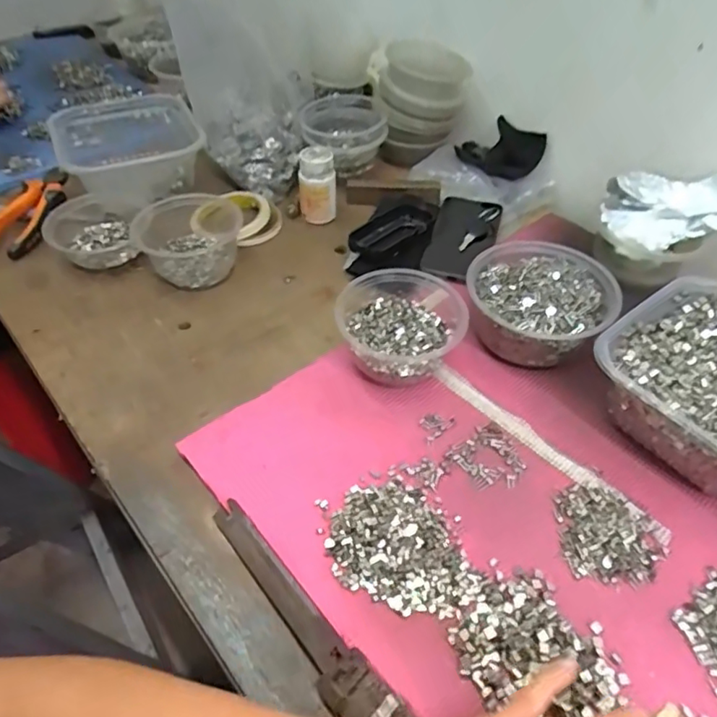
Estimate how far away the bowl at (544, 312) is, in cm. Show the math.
Edge pixels: (469, 304), (622, 304)
Physical size ≈ 14.8 cm
Size in pixels = 622 − 469 = 153 px
Focal length ≈ 560 px
Depth = focal length × physical size / size in pixels = 560 × 14.8 / 153 = 54.2 cm
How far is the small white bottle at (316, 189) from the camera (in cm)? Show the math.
Edge pixels: (315, 145), (318, 225)
Physical size ≈ 9.8 cm
Size in pixels = √((318 − 315)² + (225 − 145)²) = 80 px
Depth = focal length × physical size / size in pixels = 560 × 9.8 / 80 = 68.6 cm
